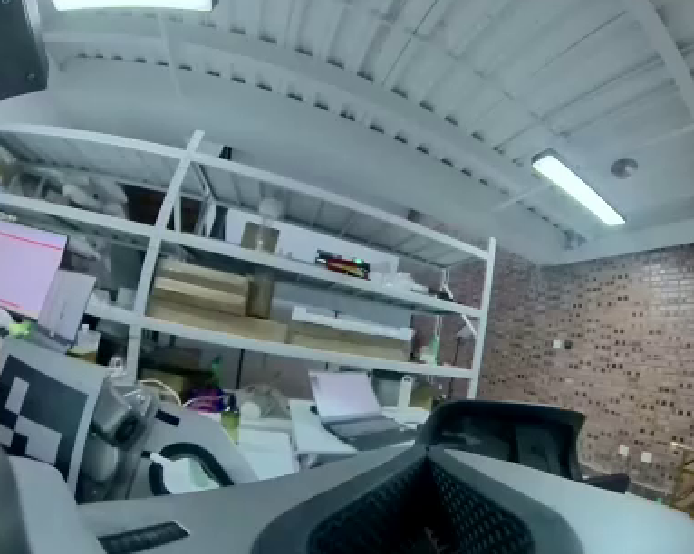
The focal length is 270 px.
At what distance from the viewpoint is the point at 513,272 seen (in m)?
4.59

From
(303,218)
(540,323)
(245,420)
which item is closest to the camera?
(245,420)

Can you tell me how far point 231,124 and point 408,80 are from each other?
1.75m

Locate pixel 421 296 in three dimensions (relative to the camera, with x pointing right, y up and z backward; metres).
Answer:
(0.527, -0.133, -1.905)

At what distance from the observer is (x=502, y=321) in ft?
14.94

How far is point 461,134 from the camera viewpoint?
2.45 m

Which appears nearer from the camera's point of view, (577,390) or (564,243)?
(577,390)

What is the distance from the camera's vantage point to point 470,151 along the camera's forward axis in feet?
8.14

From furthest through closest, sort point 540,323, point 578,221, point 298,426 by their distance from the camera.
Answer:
point 540,323 → point 578,221 → point 298,426

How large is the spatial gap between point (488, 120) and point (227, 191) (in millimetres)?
2362

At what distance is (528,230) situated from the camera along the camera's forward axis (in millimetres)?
3364

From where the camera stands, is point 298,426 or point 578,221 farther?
point 578,221

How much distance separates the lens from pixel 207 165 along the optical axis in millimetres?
1714

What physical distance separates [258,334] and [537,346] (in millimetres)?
4181

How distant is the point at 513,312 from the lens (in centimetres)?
433.8

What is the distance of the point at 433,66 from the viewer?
6.182 feet

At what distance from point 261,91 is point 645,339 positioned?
203.12 inches

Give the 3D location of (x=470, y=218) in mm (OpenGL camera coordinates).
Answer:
(1499, 774, -3159)

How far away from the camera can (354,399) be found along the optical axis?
1472 millimetres

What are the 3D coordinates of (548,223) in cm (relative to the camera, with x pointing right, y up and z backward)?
(301.4, 92.5, -344.8)

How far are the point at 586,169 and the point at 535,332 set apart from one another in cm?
273.4

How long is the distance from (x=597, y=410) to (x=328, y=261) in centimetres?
378.9

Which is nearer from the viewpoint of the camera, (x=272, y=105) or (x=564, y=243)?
(x=272, y=105)
